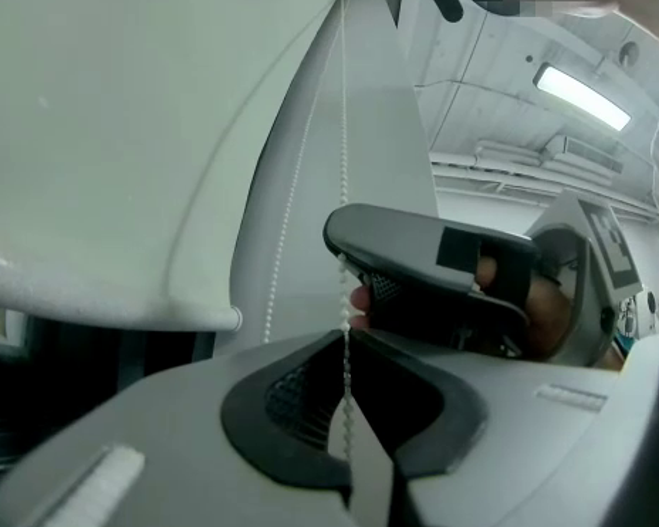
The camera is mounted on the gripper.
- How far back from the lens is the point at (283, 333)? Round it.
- Around 8 inches
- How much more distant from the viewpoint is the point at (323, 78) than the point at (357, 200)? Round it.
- Around 3 inches
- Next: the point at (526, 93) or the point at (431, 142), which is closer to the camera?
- The point at (526, 93)
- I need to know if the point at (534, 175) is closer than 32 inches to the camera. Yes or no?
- No
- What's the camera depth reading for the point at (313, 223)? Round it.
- Around 9 inches
